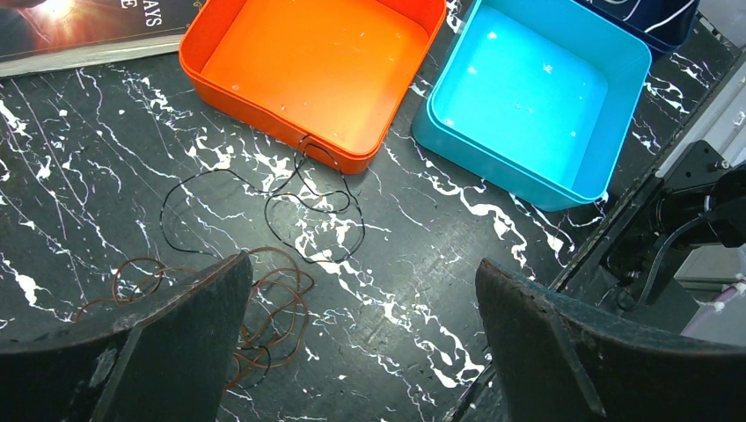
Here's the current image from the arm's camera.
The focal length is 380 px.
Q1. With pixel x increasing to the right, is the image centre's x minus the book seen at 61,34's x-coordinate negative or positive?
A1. positive

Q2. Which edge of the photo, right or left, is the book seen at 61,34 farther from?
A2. right

